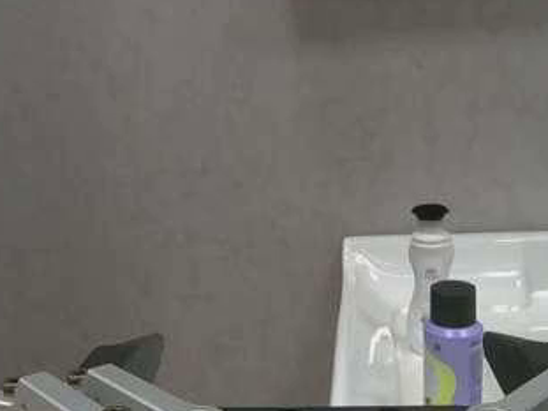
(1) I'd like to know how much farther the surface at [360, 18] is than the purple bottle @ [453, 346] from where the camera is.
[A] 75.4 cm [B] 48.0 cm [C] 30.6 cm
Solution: [C]
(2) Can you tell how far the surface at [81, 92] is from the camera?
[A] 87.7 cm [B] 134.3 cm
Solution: [A]
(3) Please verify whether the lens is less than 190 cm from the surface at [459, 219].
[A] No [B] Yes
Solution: [B]
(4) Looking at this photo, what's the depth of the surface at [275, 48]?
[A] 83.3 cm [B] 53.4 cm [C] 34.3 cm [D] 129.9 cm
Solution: [A]
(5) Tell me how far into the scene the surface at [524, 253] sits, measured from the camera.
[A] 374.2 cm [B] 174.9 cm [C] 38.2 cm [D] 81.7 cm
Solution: [D]
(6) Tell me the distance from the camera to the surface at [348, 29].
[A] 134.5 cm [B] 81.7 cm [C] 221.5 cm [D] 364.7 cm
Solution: [B]
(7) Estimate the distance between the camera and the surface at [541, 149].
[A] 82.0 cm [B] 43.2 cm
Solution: [A]
